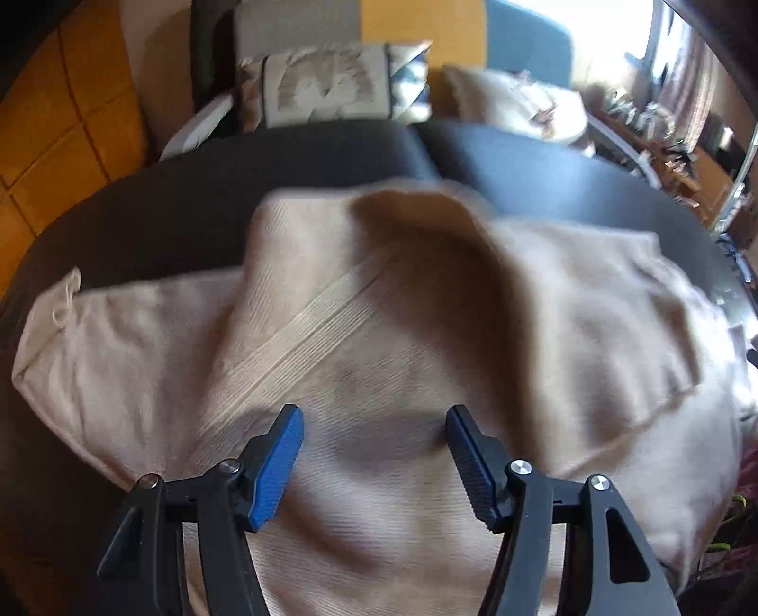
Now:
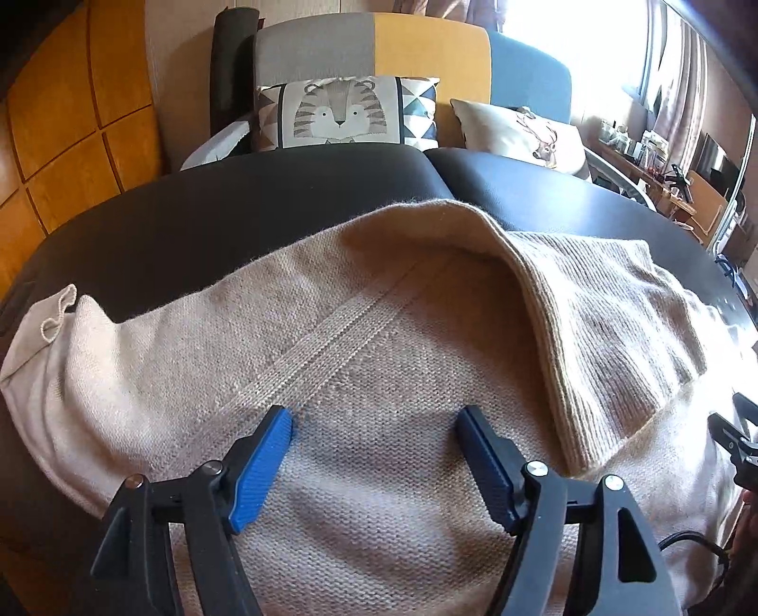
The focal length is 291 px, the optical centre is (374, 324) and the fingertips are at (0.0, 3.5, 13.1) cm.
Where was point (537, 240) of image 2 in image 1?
[528, 232]
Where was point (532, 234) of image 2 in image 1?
[523, 224]
